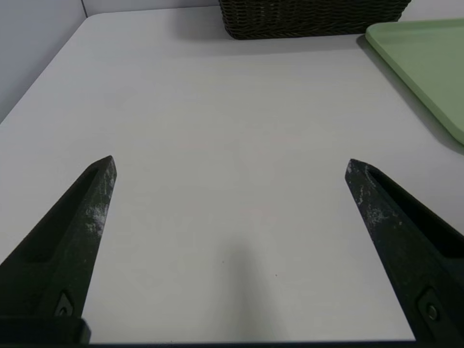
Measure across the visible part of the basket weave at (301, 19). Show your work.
Actual size ≈ 24.0 cm
Edges: (223, 19), (397, 19)
Size in pixels = 397 - 223 = 174 px
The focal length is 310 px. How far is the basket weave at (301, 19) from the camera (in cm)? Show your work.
Distance = focal length * actual size / size in pixels = 310 * 24.0 / 174 = 42.8 cm
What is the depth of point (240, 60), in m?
0.393
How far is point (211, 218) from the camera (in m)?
0.218
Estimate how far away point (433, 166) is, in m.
0.241
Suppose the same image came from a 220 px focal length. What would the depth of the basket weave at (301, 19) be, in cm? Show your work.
Distance = focal length * actual size / size in pixels = 220 * 24.0 / 174 = 30.3 cm
